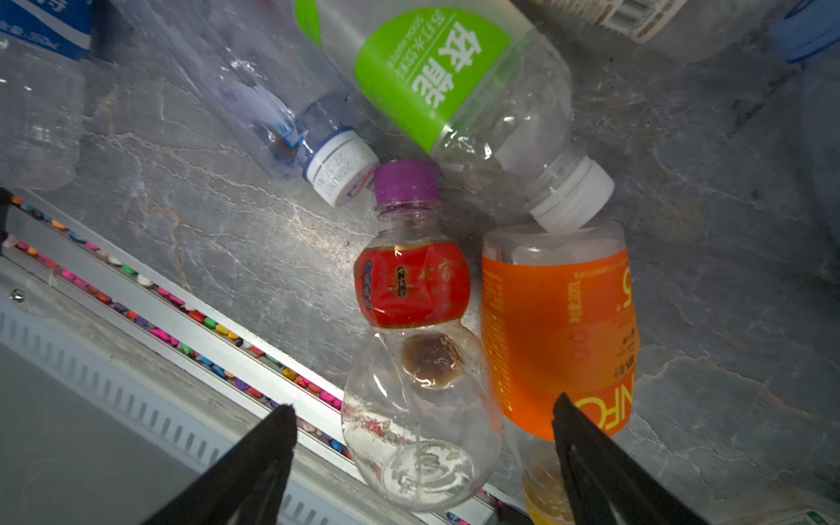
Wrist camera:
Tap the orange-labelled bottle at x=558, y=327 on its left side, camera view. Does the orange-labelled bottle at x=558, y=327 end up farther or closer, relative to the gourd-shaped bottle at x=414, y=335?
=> farther
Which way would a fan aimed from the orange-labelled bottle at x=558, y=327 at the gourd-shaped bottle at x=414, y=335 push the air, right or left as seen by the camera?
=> left
